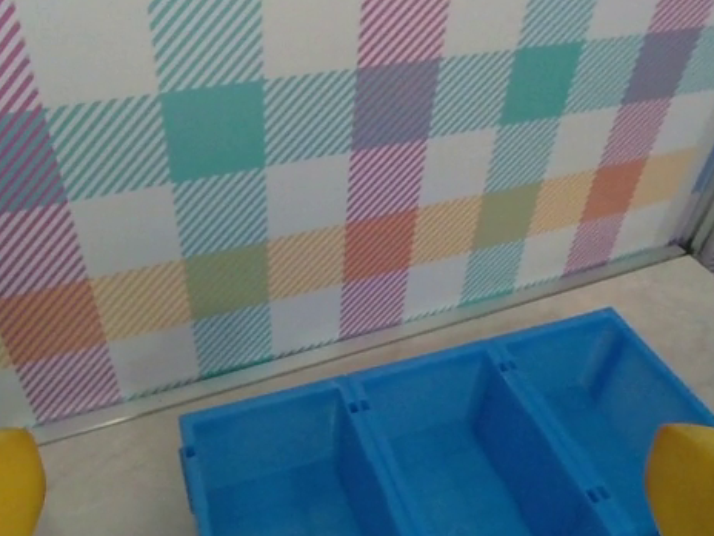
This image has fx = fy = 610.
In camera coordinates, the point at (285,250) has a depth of 64 cm.
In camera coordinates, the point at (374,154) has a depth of 61 cm.
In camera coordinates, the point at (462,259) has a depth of 77 cm.
